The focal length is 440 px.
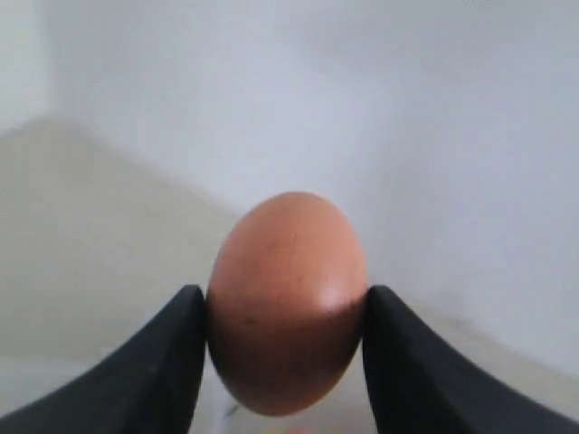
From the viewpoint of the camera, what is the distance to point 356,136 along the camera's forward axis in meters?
0.51

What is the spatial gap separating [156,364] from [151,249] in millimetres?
526

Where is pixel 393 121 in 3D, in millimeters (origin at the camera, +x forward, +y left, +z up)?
(475, -112, 82)

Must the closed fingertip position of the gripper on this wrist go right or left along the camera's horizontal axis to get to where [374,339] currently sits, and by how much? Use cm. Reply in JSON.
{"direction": "right", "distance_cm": 2.1}

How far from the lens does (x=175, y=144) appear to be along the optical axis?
72.6cm

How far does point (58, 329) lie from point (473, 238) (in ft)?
1.49

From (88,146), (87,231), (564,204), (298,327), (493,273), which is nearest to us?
(298,327)

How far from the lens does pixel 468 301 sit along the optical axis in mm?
518

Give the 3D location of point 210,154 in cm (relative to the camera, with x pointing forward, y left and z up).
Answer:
(68.4, 11.9, 6.8)

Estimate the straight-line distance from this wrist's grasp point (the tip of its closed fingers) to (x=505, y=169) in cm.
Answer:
37.4

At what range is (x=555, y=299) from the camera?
456mm

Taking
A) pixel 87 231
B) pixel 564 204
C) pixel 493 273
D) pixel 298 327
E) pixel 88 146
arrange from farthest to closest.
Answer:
1. pixel 88 146
2. pixel 87 231
3. pixel 493 273
4. pixel 564 204
5. pixel 298 327

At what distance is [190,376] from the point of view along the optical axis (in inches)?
4.02

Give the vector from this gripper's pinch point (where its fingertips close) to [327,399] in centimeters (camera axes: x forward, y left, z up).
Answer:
(31.5, -3.9, -16.3)

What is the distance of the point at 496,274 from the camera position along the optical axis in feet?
1.58

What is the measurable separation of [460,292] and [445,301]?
0.083 feet

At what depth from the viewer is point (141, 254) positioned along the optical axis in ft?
1.88

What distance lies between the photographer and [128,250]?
1.893 feet

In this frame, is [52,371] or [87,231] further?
[87,231]

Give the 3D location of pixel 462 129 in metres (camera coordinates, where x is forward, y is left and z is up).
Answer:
(0.434, -0.169, 0.066)

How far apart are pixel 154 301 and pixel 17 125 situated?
48.5 centimetres

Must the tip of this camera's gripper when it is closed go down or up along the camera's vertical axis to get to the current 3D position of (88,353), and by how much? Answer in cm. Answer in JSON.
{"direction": "down", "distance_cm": 12.6}

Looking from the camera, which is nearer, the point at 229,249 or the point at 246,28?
the point at 229,249

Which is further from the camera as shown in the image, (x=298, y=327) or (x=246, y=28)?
(x=246, y=28)

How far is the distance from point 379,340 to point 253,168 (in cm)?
54.9

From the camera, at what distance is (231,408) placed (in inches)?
16.64

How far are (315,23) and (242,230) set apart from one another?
41.3 cm
